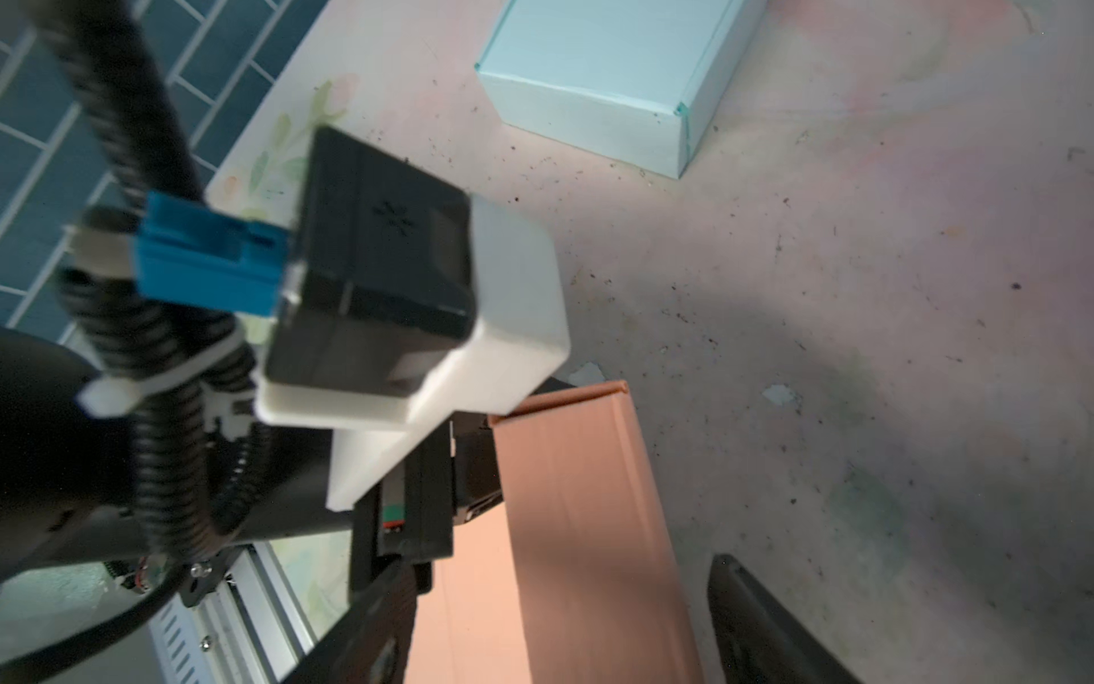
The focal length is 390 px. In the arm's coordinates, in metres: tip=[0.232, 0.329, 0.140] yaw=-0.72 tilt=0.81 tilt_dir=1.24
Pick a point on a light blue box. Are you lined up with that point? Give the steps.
Light blue box: at (609, 77)
Where the gripper would land if it went straight down: (552, 578)
Offset right in the picture ≈ 0.006 m
Offset up in the picture ≈ 0.226 m
Picture right, in the arm's axes = (cos(yaw), sin(yaw)) = (cos(-0.72), sin(-0.72)) = (0.752, -0.659)
Picture up, in the arm's axes = (-sin(yaw), cos(yaw)) = (0.659, 0.752)
Move = offset right × picture right + offset up × picture up = 0.006 × (0.752, -0.659) + 0.226 × (0.659, 0.752) = (0.153, 0.166) m
New position = tip + move = (0.232, 0.329) + (0.153, 0.166) = (0.385, 0.495) m
Length of the move = √(0.153² + 0.166²) = 0.226 m
Lined up (within 0.02 m)? 0.226 ≥ 0.02, so no
